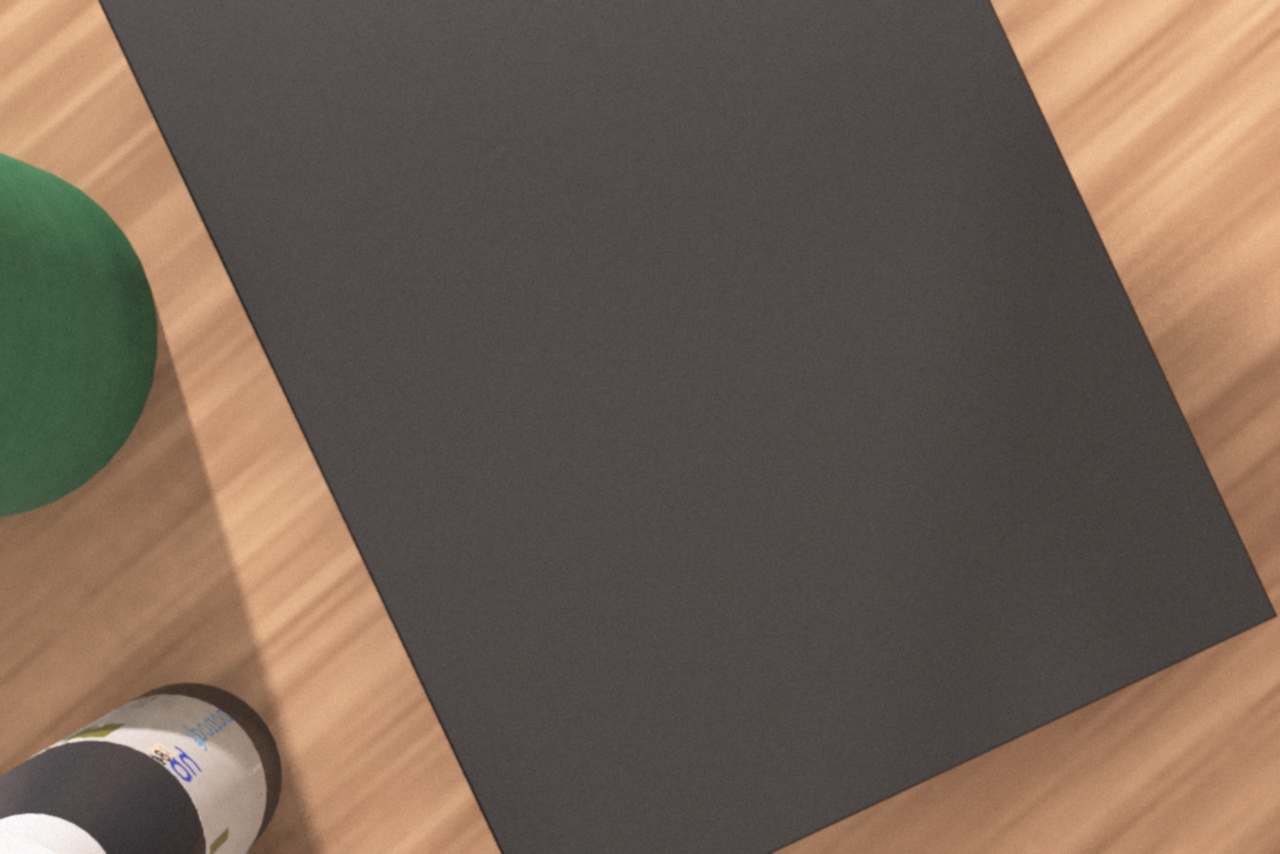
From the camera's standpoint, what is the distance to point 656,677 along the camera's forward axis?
1.027 feet

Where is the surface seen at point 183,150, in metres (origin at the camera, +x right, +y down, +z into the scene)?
(-0.094, -0.057, 0.312)

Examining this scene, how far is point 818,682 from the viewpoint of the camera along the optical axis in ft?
1.027

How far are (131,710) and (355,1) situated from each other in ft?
0.502

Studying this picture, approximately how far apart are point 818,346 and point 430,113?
3.67 inches

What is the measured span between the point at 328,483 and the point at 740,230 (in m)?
0.100

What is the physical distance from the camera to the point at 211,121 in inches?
12.28

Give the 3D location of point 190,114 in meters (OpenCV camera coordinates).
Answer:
(-0.092, -0.064, 0.312)

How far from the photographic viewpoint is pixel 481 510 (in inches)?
12.31

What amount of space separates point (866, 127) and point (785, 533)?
85mm

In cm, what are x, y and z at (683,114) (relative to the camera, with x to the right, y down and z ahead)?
(0.9, -6.4, 31.2)

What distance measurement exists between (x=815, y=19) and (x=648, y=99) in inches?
1.50

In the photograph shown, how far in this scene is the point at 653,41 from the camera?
0.312 meters

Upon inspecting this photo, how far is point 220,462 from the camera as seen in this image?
1.127ft

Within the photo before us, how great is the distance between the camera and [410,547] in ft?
1.026

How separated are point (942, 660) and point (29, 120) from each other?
0.234m

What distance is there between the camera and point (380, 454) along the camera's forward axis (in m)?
0.313

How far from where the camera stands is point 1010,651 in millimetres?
313
